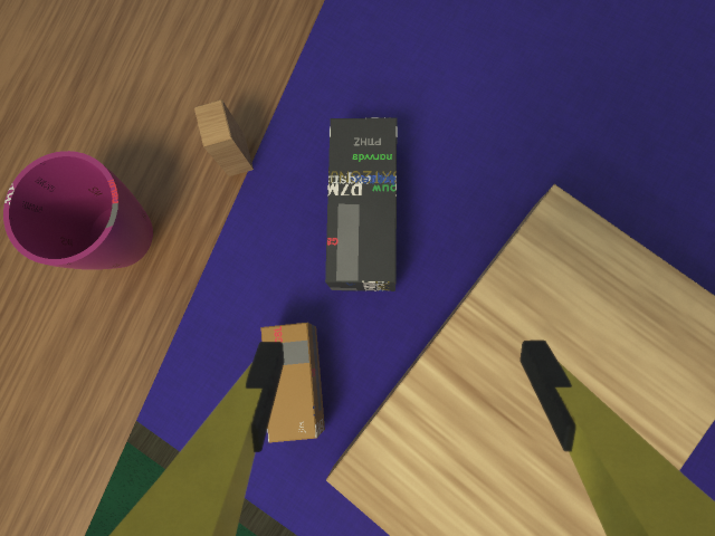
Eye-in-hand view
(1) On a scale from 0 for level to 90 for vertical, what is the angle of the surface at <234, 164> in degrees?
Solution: 90
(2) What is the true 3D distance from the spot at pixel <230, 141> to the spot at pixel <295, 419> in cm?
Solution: 18.8
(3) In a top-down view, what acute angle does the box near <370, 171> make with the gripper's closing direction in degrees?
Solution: 89
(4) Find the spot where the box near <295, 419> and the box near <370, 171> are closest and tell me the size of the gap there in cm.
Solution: 2.9
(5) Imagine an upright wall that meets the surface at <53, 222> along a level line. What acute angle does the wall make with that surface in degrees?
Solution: 9
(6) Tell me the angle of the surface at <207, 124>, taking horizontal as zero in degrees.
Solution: 0
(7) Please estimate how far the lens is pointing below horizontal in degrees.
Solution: 79
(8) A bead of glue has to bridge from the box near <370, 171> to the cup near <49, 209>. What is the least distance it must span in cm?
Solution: 13.0
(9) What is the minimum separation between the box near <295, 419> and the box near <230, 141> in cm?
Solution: 12.5
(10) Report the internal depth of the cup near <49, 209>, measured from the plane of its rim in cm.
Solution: 7.4
